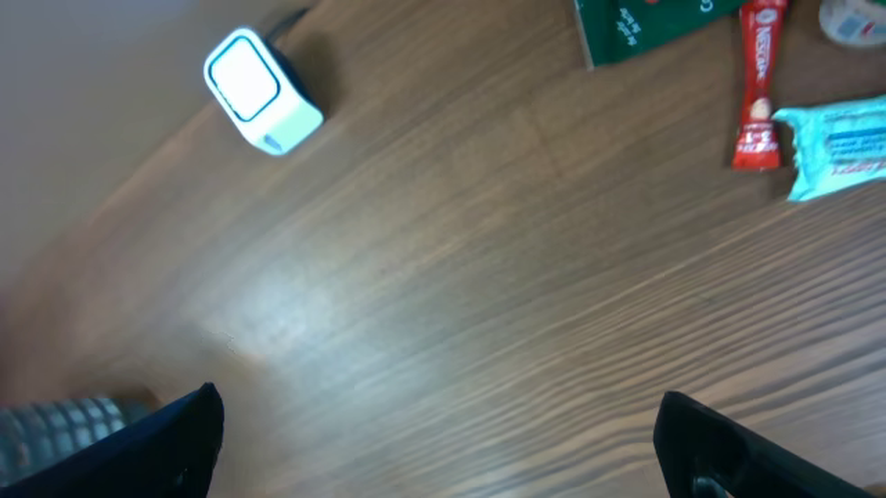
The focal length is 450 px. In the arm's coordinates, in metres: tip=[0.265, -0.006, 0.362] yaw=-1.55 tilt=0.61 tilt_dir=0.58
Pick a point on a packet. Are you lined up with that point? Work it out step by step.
Packet: pixel (841, 129)
Spot straight below the gripper: (572, 312)
Error right in the picture: about 0.210 m
Error up in the picture: about 0.152 m
Picture right, in the arm's axes = (cos(yaw), sin(yaw)) = (cos(-1.55), sin(-1.55)) = (0.021, -1.000)
Picture up, in the arm's axes = (-sin(yaw), cos(yaw)) = (1.000, 0.021)
Move = error right * picture right + error up * picture up = 0.210 * (0.021, -1.000) + 0.152 * (1.000, 0.021) = (0.156, -0.207) m
New position = tip + move = (0.265, -0.006) + (0.156, -0.207) = (0.421, -0.213) m
Distance to move = sqrt(0.156^2 + (-0.207)^2) = 0.259 m
Lined up (within 0.02 m)? 0.259 >= 0.02, so no
